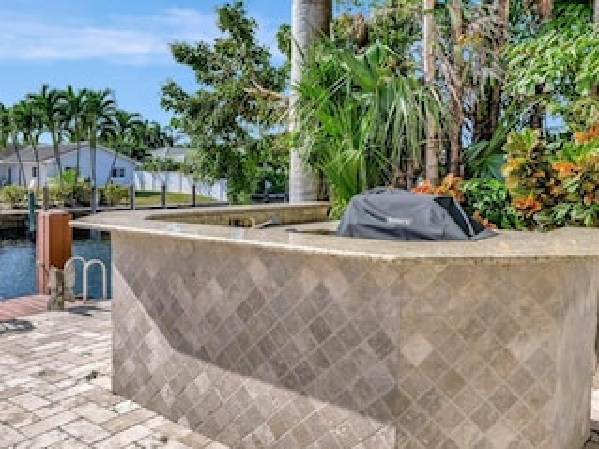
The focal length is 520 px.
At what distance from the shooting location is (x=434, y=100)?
209 inches

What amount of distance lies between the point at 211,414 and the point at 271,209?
1896 millimetres

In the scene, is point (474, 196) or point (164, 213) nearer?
point (164, 213)

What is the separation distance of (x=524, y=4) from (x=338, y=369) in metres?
5.36

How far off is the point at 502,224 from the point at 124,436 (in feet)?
13.1

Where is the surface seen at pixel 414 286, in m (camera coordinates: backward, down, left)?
(-2.15, 0.23, -0.44)

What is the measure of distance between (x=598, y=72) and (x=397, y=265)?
332 centimetres

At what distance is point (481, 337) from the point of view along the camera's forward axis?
2228 millimetres

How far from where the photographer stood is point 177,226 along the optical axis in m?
2.95

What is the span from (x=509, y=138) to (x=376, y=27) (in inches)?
117

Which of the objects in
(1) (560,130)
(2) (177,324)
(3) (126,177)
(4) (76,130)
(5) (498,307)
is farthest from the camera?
(3) (126,177)

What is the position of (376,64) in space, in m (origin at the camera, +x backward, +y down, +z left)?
(-5.46, -1.73, -0.81)

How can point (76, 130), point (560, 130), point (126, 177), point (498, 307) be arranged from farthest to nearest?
point (126, 177) > point (76, 130) > point (560, 130) > point (498, 307)

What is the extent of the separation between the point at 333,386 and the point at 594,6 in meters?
4.83

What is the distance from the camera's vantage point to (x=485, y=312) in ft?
7.25

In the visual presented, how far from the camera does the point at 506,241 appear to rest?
94.5 inches

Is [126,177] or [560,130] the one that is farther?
[126,177]

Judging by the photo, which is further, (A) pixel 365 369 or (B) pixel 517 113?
(B) pixel 517 113

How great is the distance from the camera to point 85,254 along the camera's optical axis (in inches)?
693

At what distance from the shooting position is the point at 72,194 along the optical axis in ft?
77.4

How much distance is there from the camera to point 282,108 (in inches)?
279

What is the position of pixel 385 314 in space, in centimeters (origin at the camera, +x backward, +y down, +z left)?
(-220, 35, -34)

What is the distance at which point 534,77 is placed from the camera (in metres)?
4.70
